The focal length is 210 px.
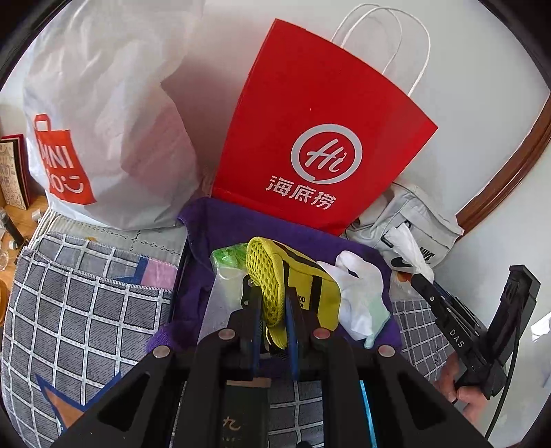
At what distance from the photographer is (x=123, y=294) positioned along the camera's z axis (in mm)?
195

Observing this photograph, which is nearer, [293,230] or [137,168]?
[137,168]

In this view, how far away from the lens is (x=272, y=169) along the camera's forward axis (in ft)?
0.800

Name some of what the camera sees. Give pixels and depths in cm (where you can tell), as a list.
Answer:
- purple towel (220,227): 28.3 cm
- green packet (227,257): 24.6 cm
- white plastic bag (110,131): 10.2 cm
- white knotted bag (362,296): 25.0 cm
- yellow pouch (296,286)
- red paper bag (320,138): 20.6 cm

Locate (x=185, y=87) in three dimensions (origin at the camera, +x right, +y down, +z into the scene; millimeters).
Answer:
(-123, -216, 225)

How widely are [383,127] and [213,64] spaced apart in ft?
0.767

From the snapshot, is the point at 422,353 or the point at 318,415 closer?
the point at 318,415

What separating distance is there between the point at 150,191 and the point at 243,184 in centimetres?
12.0

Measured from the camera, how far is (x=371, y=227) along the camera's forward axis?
0.359 m

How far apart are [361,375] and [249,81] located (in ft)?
0.740

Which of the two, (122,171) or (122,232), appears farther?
(122,232)

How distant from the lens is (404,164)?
230 millimetres

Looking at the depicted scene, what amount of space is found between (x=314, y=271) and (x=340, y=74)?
18.2 centimetres

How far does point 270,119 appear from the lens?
7.50 inches

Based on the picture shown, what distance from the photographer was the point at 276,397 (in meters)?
0.200

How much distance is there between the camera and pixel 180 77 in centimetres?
21.1

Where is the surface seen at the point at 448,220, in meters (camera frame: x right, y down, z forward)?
(0.417, -0.046, 0.371)

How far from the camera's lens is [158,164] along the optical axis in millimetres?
173
